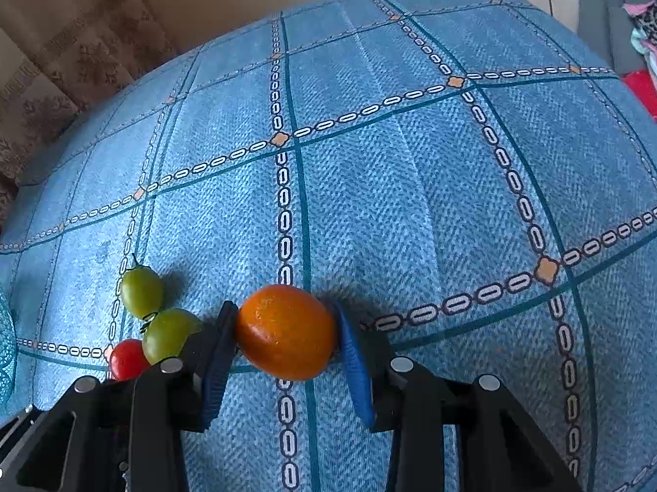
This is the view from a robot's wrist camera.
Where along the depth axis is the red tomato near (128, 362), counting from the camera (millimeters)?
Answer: about 130 mm
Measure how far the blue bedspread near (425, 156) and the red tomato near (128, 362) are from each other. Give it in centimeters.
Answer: about 19.1 cm
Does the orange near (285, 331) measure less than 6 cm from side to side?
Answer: yes
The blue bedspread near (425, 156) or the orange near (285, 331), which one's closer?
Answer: the orange
